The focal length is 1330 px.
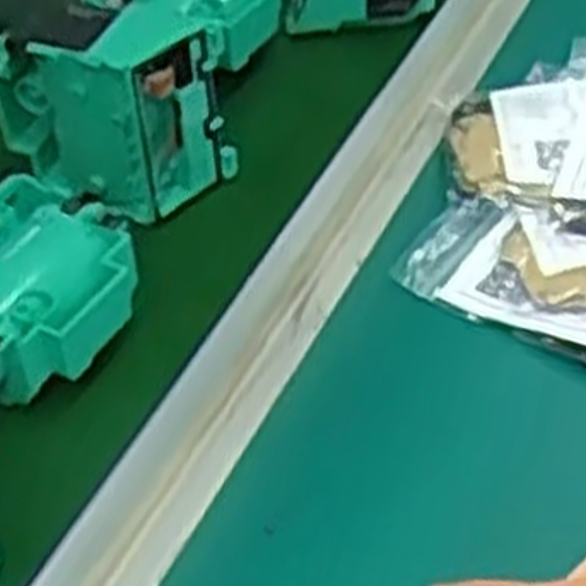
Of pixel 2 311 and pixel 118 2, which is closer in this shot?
pixel 2 311

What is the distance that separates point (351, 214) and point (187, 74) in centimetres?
8.1

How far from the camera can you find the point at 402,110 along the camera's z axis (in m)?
0.569

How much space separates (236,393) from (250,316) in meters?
0.042

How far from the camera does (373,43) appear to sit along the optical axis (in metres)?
0.610

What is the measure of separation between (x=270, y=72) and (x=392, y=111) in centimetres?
5.9

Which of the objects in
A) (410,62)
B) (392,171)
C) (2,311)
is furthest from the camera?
(410,62)

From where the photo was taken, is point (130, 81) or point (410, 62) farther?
point (410, 62)

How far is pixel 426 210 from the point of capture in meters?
0.519

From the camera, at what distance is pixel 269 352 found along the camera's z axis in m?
0.466

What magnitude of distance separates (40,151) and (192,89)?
6.7 cm

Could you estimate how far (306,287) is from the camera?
0.496 m

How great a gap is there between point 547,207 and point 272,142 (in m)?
0.131

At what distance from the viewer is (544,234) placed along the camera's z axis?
498 mm

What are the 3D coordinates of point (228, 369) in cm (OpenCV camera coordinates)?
(-2.2, 2.7, 46.0)

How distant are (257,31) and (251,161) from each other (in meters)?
0.055

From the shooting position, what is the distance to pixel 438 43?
0.603 m

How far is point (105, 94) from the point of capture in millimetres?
495

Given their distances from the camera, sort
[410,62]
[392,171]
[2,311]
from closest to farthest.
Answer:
[2,311]
[392,171]
[410,62]

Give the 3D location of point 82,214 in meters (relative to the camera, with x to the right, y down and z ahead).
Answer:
(-0.073, -0.027, 0.477)

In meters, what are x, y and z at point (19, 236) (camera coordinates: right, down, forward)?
(-0.094, -0.019, 0.474)

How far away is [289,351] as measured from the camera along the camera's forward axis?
0.466 m
